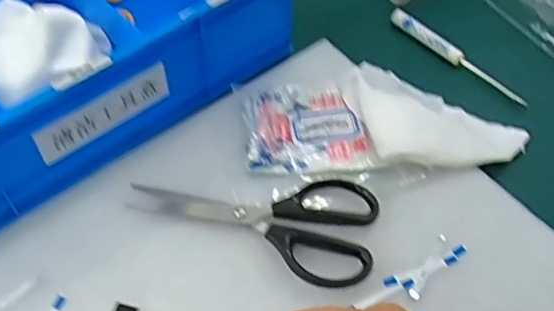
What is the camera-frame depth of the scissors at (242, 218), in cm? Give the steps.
Edge pixels: (135, 189), (367, 189)
Physical span across the line of sight ≈ 15.4 cm
Apparent span = 367 − 135 = 232 px
Focal length ≈ 590 px
Depth = focal length × physical span ÷ apparent span = 590 × 15.4 ÷ 232 = 39.2 cm
